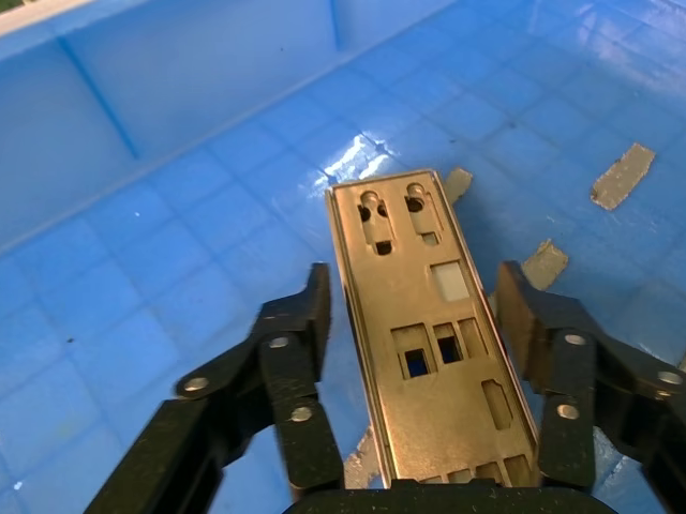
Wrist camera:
- How far from the camera would you say the point at x=32, y=101 is? A rough figure will do. Say it as you would aloud.
- Eighteen centimetres
- Which is nearer to the camera, would you say: the point at x=257, y=418 or the point at x=673, y=426?
- The point at x=673, y=426
- Find which of the point at x=344, y=348 and the point at x=657, y=422 lies farther from the camera.
- The point at x=344, y=348
- Which is nearer to us in this shot, the point at x=281, y=45 or the point at x=360, y=269?
- The point at x=360, y=269
